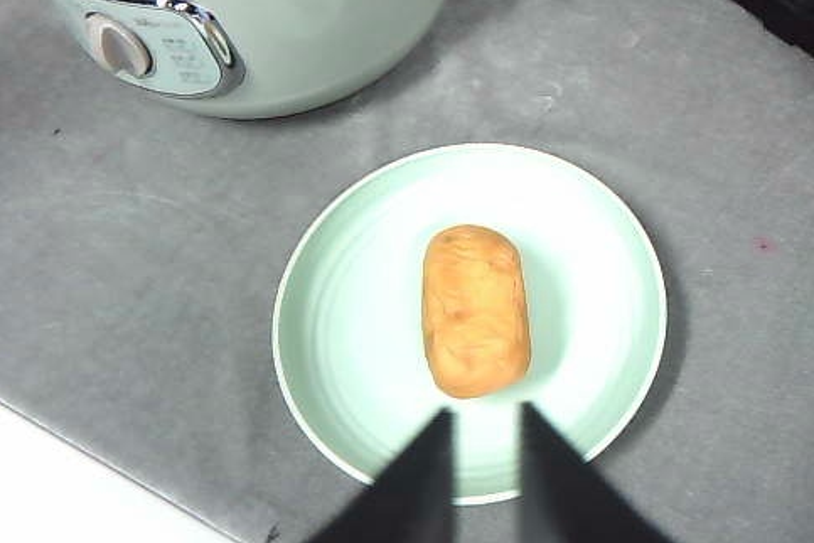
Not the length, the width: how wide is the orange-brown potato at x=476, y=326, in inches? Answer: 1.9 in
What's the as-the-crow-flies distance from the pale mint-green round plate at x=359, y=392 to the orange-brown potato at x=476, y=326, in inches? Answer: 3.2 in
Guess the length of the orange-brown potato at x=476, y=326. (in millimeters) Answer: 84 mm
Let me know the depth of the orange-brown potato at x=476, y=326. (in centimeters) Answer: 34.5 cm
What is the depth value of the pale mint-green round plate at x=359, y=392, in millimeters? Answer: 388 mm
